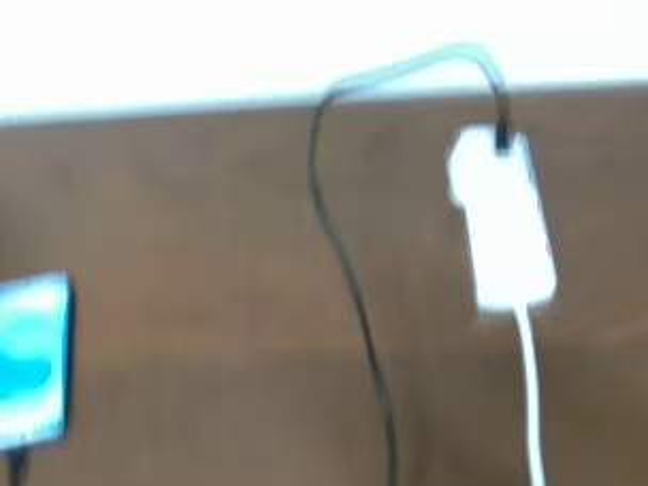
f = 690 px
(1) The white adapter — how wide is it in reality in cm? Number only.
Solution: 6.6
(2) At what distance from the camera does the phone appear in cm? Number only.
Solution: 58.3
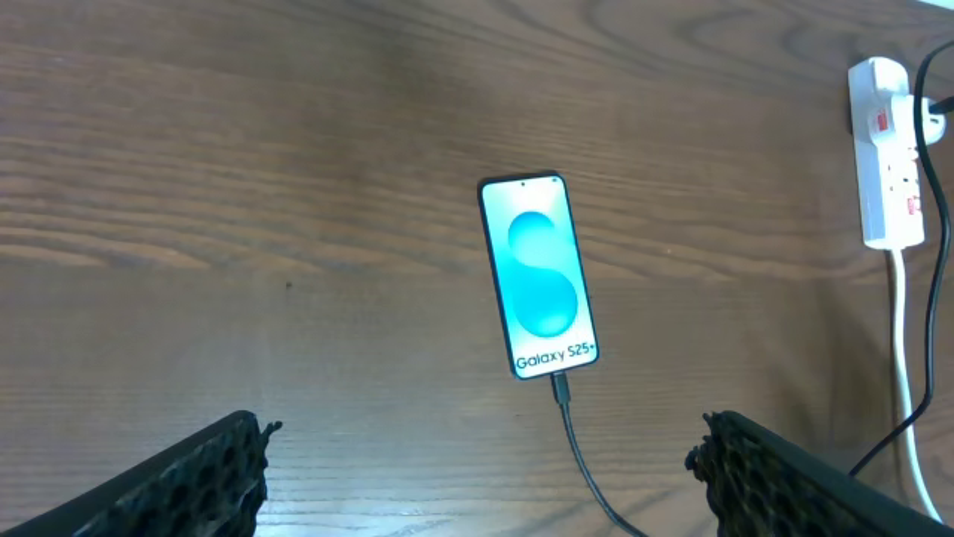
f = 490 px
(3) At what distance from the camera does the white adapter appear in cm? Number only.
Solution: 50.3
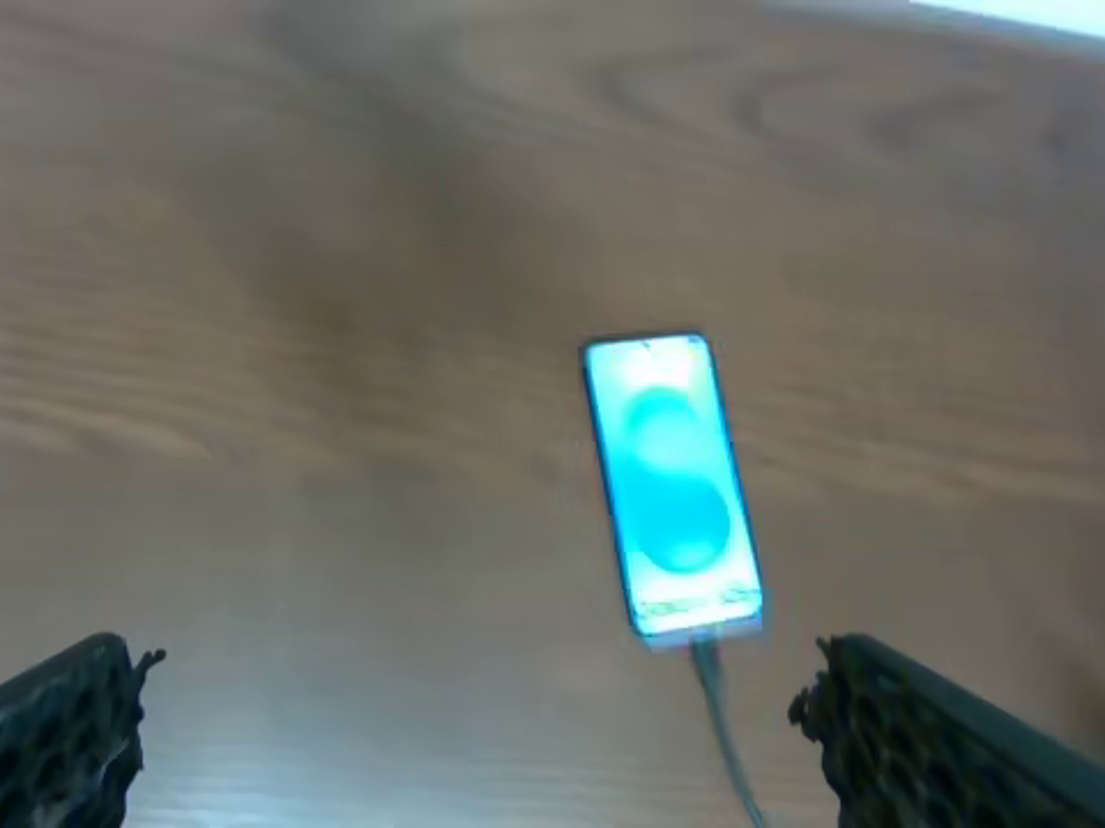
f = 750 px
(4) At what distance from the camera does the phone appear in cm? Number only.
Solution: 40.0
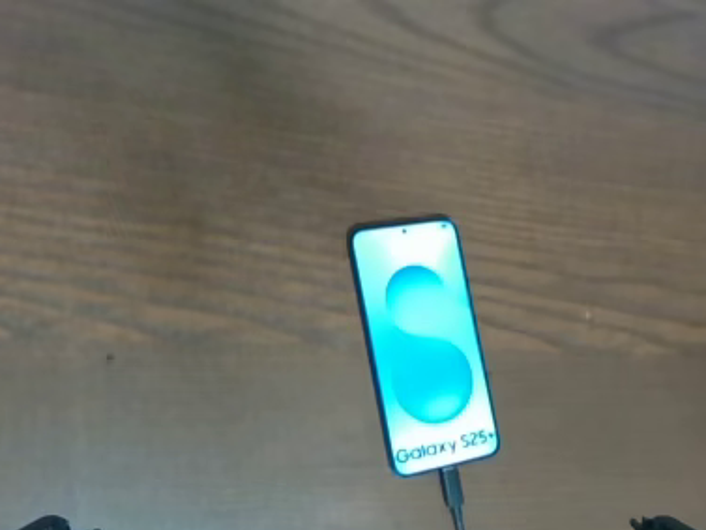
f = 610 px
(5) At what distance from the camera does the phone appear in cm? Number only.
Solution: 39.1
